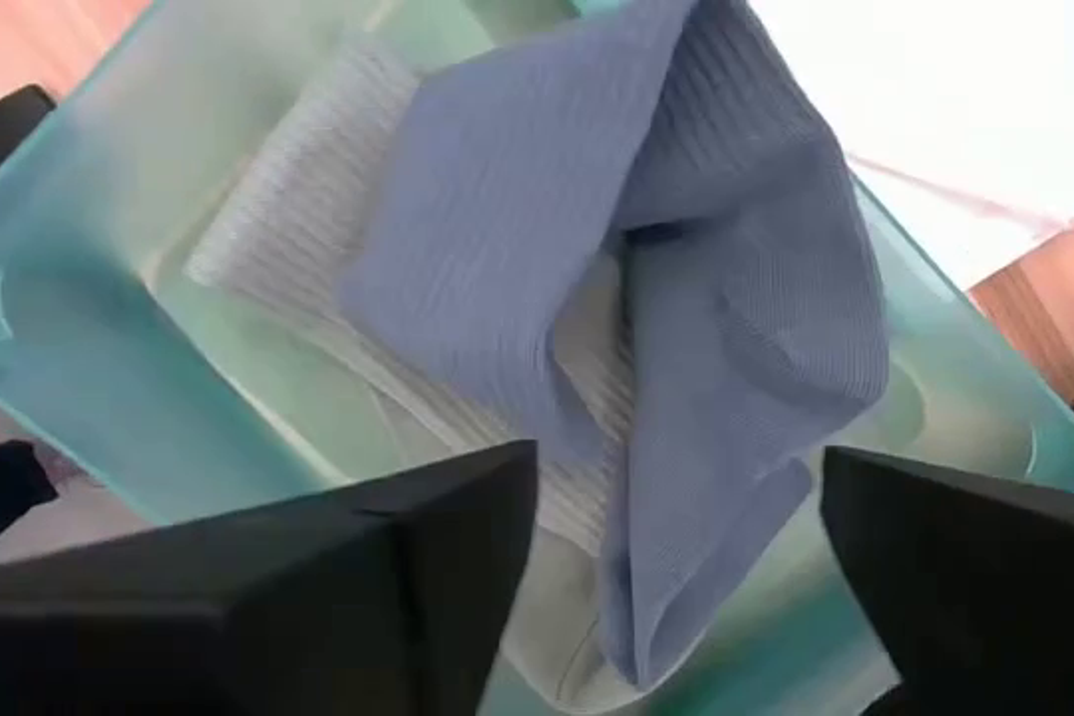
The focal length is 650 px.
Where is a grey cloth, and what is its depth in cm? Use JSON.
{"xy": [633, 126], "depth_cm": 14.9}
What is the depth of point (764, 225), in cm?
17.0
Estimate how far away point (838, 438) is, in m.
0.235
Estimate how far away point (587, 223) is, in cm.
15.6
